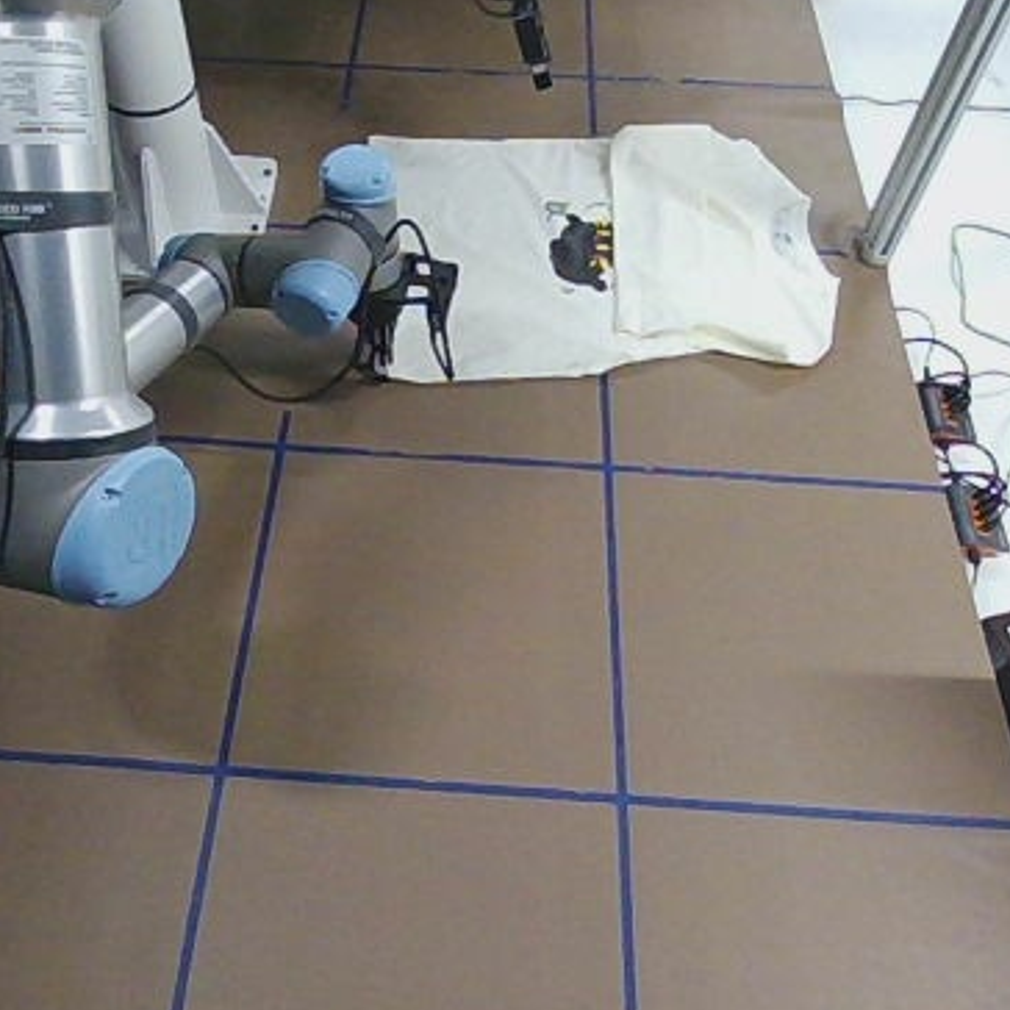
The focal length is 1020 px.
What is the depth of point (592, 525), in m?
1.19
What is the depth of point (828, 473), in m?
1.23
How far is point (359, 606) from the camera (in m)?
1.13
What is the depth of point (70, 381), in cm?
67.8
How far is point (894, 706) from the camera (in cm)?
106.1
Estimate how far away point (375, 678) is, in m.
1.08
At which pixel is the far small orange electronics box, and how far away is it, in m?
(944, 403), 1.382 m
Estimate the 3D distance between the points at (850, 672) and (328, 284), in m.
0.68
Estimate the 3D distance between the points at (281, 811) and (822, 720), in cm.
55.6
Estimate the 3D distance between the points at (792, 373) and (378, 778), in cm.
74.3
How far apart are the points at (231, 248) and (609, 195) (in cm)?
69.5
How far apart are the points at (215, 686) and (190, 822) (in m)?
0.14
